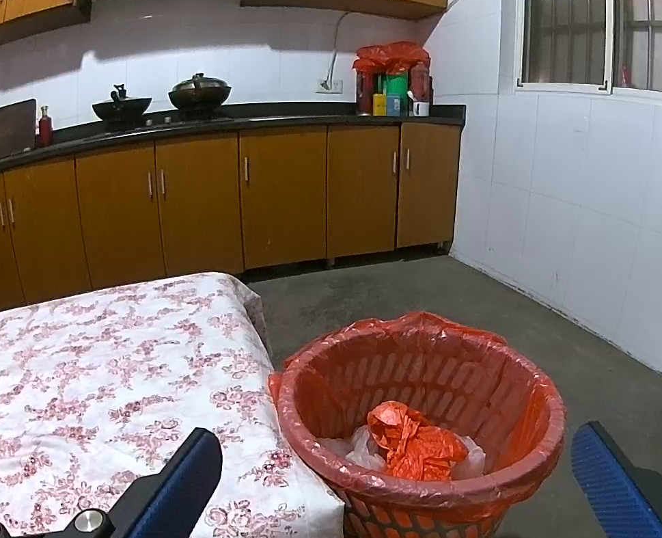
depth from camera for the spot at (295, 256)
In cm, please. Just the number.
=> 204.7
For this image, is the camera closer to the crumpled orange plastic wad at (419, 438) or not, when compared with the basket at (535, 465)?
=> no
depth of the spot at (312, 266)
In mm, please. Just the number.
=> 2163
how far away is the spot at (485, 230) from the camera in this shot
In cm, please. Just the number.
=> 204.1
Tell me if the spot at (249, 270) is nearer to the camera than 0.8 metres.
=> no
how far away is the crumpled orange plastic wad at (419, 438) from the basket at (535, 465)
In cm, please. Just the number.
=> 16.9
